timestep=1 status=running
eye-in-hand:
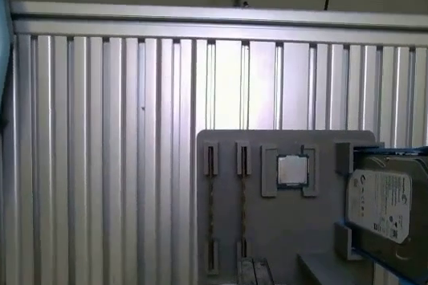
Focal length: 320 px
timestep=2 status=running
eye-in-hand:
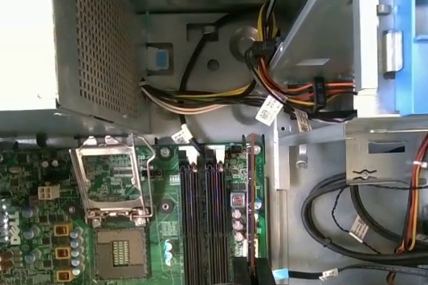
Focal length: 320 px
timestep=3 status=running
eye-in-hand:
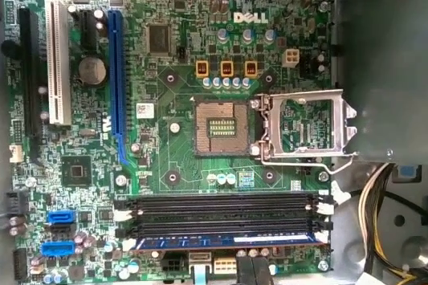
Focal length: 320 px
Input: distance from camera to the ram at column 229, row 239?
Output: 0.233 meters
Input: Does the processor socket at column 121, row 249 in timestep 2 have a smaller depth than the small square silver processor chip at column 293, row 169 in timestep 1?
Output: yes
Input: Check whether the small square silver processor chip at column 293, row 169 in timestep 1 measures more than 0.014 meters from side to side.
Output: yes
